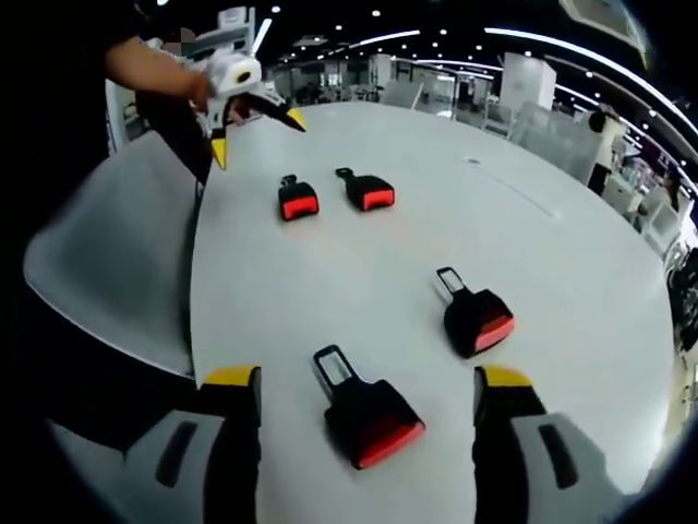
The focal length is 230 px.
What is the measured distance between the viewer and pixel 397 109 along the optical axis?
3.613 feet

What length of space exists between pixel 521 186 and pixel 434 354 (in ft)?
1.603

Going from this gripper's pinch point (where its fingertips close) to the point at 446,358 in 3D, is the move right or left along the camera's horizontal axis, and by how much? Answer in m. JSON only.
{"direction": "right", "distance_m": 0.065}

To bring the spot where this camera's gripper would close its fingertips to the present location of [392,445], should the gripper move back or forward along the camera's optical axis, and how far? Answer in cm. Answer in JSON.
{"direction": "back", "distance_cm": 3.0}

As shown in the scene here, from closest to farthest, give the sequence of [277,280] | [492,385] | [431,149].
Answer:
[492,385]
[277,280]
[431,149]

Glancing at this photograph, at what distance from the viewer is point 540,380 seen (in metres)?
0.135

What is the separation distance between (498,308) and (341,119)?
0.973 meters

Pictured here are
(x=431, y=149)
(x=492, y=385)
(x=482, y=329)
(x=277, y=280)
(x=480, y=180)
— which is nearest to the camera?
(x=492, y=385)

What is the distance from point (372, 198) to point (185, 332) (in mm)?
269

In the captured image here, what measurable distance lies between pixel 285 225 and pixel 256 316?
0.437ft

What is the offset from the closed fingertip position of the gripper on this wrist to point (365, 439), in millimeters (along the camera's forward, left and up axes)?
(-27, -1, -31)

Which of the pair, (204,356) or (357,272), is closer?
(204,356)

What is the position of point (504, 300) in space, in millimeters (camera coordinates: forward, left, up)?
(198, -149, -34)

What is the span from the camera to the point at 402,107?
4.127 ft

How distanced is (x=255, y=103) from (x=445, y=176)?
37.0 centimetres

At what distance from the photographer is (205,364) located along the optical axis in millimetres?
149

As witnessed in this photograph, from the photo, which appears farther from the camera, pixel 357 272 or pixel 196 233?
pixel 196 233

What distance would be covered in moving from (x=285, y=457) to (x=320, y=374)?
0.069 m

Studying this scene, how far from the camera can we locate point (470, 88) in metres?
3.844

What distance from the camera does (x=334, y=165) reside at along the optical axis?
1.401 ft

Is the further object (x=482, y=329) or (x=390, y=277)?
(x=390, y=277)

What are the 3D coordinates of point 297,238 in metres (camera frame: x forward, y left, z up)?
(0.260, 0.070, 0.034)

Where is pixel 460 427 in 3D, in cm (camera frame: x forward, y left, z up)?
(12.0, -7.2, -11.2)

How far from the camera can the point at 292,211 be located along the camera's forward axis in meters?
0.273

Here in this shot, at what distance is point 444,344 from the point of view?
0.554 feet

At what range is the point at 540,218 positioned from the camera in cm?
32.2

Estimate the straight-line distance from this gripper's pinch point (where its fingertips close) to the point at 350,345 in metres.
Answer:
0.045
